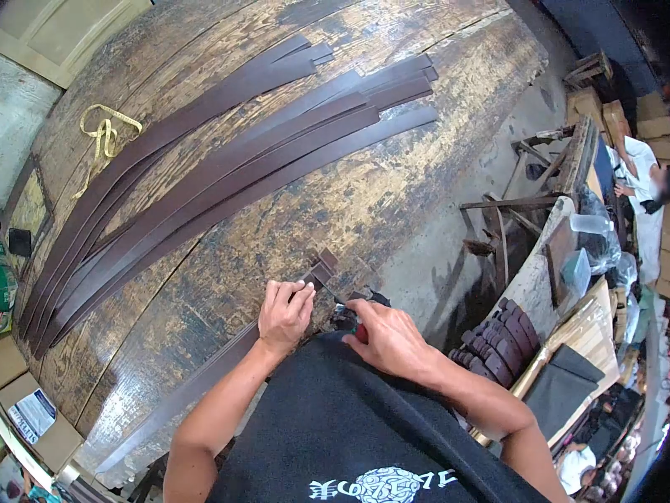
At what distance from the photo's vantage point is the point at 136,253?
1.292 feet

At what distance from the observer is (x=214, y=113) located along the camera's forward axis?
0.40 m

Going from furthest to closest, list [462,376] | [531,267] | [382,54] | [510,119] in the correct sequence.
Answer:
[510,119] → [531,267] → [382,54] → [462,376]

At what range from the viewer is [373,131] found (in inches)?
18.26

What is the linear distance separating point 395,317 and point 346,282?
184 mm

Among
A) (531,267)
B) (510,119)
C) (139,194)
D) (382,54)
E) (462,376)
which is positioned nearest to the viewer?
(462,376)

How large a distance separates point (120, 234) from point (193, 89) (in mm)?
329

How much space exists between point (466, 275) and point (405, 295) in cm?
42.2

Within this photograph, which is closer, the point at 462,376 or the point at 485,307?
the point at 462,376

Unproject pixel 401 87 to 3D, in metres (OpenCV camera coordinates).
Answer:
(0.145, -0.338, 0.444)

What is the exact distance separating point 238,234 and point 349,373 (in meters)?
0.30

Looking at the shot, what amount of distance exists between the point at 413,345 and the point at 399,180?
0.32m

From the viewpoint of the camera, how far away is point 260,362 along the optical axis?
0.36 metres

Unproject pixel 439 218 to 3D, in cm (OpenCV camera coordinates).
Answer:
(58.9, -18.3, 135.9)

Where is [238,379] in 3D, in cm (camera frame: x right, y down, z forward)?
(-13.9, 18.8, 32.7)

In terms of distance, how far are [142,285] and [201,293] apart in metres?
0.13

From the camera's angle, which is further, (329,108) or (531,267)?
(531,267)

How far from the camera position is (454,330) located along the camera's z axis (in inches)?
55.82

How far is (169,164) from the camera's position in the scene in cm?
39.4

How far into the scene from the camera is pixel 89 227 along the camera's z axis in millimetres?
351

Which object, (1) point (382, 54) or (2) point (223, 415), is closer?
(2) point (223, 415)

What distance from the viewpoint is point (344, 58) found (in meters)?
0.43

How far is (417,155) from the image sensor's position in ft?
1.60
